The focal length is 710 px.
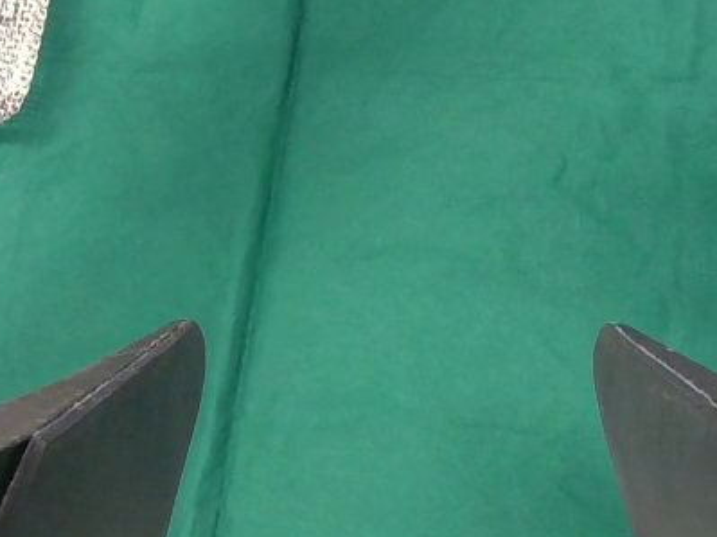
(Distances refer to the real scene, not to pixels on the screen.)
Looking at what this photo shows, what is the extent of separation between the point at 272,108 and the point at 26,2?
0.600ft

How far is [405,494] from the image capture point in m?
0.369

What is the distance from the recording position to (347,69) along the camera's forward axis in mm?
400

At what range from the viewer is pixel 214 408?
409 millimetres

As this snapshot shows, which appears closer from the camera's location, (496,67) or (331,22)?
(496,67)

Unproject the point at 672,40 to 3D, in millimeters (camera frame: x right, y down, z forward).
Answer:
(158, -114, 340)

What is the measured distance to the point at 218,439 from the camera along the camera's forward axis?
408 mm

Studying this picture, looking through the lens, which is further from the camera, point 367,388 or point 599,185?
point 367,388

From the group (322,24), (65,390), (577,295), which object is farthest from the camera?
(322,24)

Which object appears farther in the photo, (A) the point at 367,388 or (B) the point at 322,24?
(B) the point at 322,24

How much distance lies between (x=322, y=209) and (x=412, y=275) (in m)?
0.065

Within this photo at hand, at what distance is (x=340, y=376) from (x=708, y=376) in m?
0.292

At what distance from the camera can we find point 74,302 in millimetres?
449

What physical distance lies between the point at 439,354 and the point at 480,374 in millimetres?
24

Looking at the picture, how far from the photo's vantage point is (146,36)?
1.467 feet

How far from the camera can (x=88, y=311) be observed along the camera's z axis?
17.50 inches

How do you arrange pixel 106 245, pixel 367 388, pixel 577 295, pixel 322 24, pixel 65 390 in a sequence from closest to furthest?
pixel 65 390, pixel 577 295, pixel 367 388, pixel 322 24, pixel 106 245

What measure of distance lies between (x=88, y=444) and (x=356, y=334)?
288 mm

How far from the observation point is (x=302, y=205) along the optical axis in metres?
0.402

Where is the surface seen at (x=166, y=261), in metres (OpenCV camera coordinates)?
(-0.114, -0.005, 0.429)

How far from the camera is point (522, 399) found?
35.3 centimetres

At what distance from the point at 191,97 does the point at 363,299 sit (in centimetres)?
16.6

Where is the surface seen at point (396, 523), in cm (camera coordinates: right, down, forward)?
(2.0, 13.2, 37.0)
